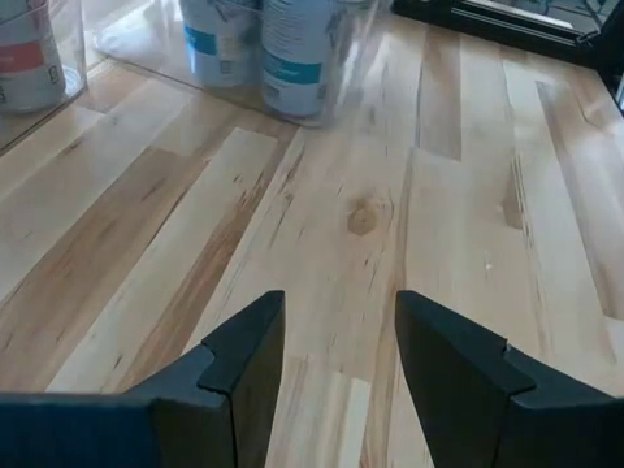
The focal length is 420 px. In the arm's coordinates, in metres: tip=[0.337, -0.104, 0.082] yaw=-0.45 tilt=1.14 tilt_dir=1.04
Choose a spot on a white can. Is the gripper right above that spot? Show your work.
White can: at (9, 44)
Spot straight below the gripper: (292, 441)
Offset right in the image: about -0.188 m
Offset up in the image: about 0.197 m
Image right, in the arm's axes = (cos(yaw), sin(yaw)) = (cos(-0.45), sin(-0.45)) = (0.900, -0.435)
Image up, in the arm's axes = (-sin(yaw), cos(yaw)) = (0.435, 0.900)
Move = offset right * image right + offset up * image up = -0.188 * (0.900, -0.435) + 0.197 * (0.435, 0.900) = (-0.084, 0.259) m
New position = tip + move = (0.337, -0.104) + (-0.084, 0.259) = (0.253, 0.155) m
Length of the move = sqrt((-0.084)^2 + 0.259^2) = 0.272 m
Lined up (within 0.02 m)? 0.272 >= 0.02, so no
